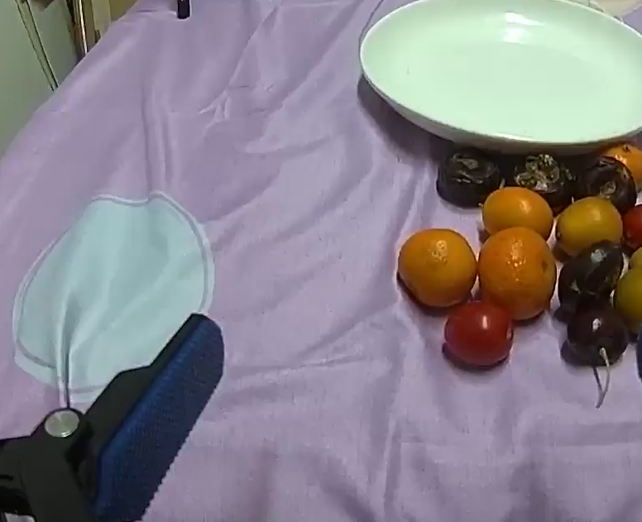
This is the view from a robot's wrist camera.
**Tell me the distance from the viewpoint to point (x=218, y=247). Answer in centimetres.**
30.5

**Tell me the distance from the viewpoint to point (x=620, y=10). Answer in centimetres.**
45.1

**Tell me the distance from the viewpoint to point (x=241, y=505). Answer in centimetres.**
20.6

**Tell me the distance from the viewpoint to point (x=50, y=107). Answer in centimetres.**
47.1

**Tell me the distance from the viewpoint to point (x=530, y=323). Answer in centimetres.**
24.2

